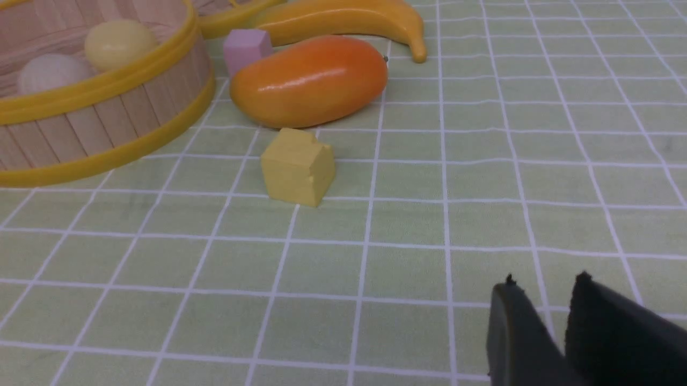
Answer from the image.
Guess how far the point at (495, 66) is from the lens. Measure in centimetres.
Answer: around 43.6 centimetres
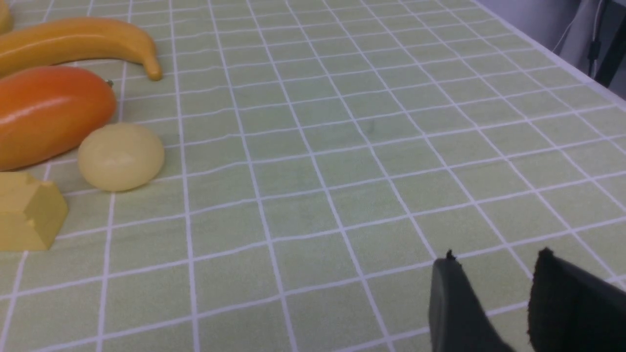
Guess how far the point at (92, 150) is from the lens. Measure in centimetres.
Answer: around 29.3 centimetres
